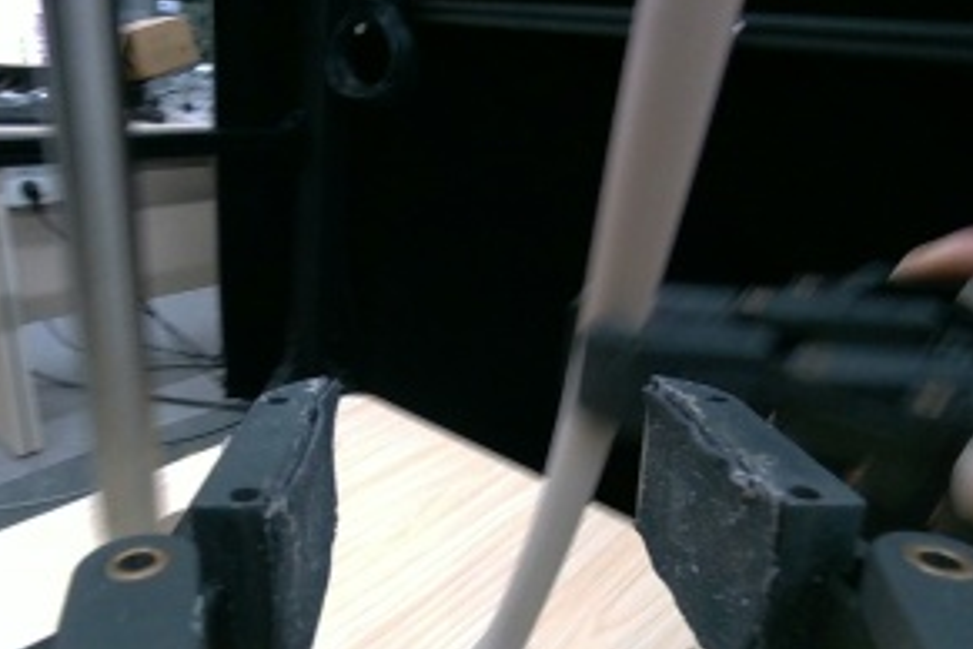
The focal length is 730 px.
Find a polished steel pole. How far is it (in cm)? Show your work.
Position in the image: (115, 289)
Edges: (75, 259), (135, 254)
Size in pixels = √((135 − 75)² + (259 − 254)²) = 60 px
Actual size ≈ 1.3 cm
Distance from the camera = focal length × actual size / size in pixels = 730 × 1.3 / 60 = 15.8 cm
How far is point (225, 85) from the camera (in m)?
1.239
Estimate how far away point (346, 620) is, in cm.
45.5
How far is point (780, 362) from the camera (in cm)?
15.3
